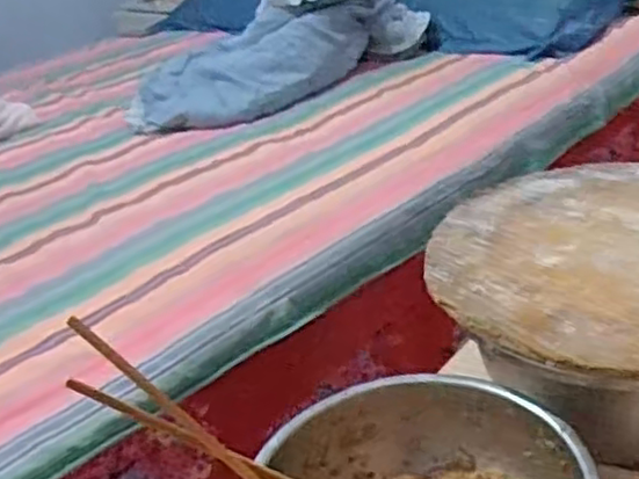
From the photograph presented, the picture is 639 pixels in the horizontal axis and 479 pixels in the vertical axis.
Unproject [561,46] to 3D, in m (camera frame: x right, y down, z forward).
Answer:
(0.555, -0.440, 1.723)

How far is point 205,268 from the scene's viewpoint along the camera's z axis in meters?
1.13

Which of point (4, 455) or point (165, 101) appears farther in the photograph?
point (165, 101)

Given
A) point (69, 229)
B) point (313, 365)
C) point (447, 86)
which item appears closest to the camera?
point (313, 365)

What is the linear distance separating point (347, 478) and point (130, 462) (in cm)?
38.3

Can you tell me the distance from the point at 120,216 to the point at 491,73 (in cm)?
89.0

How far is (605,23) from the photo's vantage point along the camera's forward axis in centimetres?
183.8

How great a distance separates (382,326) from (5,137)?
990 millimetres

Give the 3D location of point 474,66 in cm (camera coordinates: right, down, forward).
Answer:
(35.9, -39.8, 175.1)

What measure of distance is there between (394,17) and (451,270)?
1.35 m

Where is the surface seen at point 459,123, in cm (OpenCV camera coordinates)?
(27.1, -22.3, 147.0)

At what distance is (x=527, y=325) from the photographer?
56.6cm

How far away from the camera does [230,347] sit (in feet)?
3.16

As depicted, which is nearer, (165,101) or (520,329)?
(520,329)

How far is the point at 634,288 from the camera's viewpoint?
1.906ft

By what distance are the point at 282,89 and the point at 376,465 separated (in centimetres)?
117.7

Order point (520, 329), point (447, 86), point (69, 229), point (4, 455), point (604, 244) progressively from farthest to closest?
point (447, 86)
point (69, 229)
point (4, 455)
point (604, 244)
point (520, 329)

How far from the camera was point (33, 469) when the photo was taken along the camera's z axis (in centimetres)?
81.6

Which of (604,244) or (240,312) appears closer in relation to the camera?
(604,244)

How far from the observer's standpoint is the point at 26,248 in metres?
1.18

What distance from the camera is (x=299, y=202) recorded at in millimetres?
1239

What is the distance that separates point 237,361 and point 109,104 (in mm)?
1035

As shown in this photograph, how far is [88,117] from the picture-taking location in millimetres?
1758
